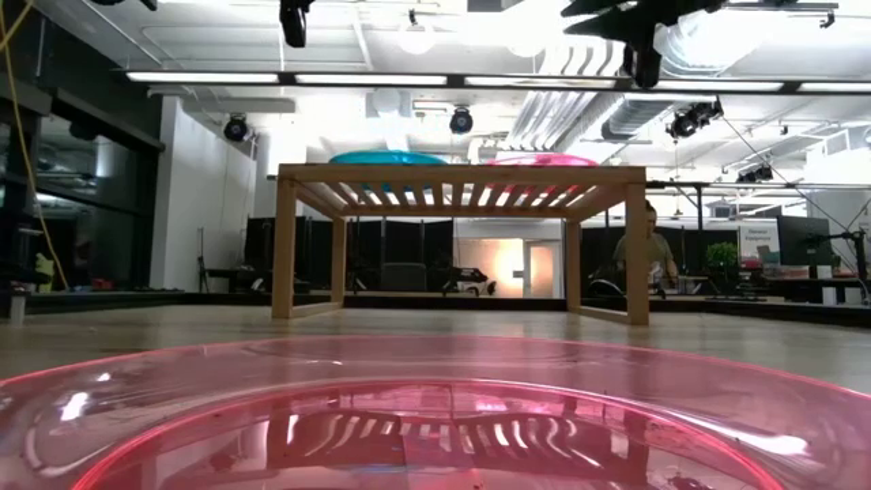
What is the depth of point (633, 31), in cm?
44.1
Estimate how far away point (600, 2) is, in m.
0.427
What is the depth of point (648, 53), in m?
0.483
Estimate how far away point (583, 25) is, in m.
0.450
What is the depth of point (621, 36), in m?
0.447
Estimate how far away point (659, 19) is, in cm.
44.8
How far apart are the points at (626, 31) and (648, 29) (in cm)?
3.7
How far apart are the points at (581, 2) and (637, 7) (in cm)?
6.8
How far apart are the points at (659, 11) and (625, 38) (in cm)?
5.1
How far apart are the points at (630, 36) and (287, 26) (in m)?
0.350
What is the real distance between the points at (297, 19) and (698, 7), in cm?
40.2
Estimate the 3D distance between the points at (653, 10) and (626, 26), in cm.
3.2
